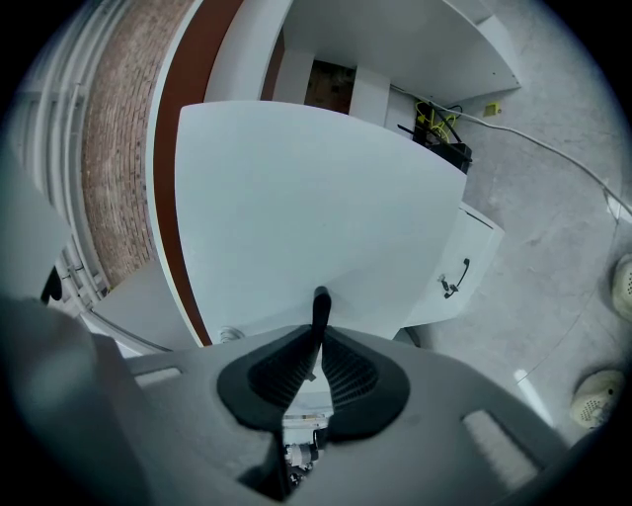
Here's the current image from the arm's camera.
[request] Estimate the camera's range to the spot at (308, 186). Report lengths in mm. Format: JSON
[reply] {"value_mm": 85}
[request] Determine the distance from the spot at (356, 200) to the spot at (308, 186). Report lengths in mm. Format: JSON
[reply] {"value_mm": 32}
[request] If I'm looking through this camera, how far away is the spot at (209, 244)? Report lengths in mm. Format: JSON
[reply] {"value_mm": 95}
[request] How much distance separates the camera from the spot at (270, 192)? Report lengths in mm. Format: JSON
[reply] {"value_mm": 85}
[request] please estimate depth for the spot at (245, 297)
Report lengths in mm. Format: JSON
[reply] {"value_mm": 110}
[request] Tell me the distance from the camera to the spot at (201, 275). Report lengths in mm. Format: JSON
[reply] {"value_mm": 102}
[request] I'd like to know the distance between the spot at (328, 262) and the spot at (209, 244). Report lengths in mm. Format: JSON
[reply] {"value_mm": 86}
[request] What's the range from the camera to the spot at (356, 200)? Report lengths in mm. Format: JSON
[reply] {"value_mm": 91}
